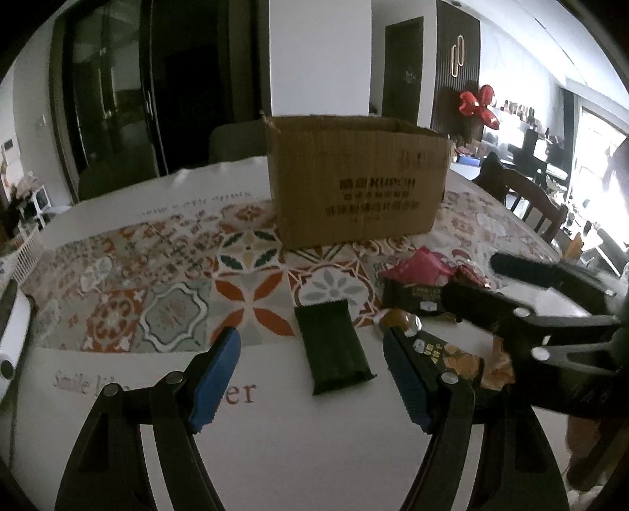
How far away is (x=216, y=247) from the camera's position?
32.1cm

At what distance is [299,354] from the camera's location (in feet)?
0.667

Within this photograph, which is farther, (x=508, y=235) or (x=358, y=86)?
(x=358, y=86)

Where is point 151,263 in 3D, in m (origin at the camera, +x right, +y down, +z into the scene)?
(-0.233, -0.005, 0.296)

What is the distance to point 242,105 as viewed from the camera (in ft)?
3.988

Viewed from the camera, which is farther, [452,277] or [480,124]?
[480,124]

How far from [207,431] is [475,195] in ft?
2.204

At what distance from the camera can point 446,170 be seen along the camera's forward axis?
0.886 feet

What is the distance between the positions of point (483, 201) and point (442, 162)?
0.327 m

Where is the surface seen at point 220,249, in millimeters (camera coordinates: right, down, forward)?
(-125, -25, 318)

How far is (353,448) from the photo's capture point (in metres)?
0.140

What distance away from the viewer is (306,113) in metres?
1.208

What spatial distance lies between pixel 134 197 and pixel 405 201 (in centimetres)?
63.7

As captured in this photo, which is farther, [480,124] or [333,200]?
[480,124]

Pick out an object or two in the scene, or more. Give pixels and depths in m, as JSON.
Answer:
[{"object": "cardboard box", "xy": [357, 176], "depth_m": 0.255}, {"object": "table", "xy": [275, 452], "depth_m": 0.138}, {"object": "dark green packet", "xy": [334, 350], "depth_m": 0.197}]

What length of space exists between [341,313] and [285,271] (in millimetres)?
92

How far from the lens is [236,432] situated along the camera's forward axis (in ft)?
0.484

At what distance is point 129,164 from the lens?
0.565m
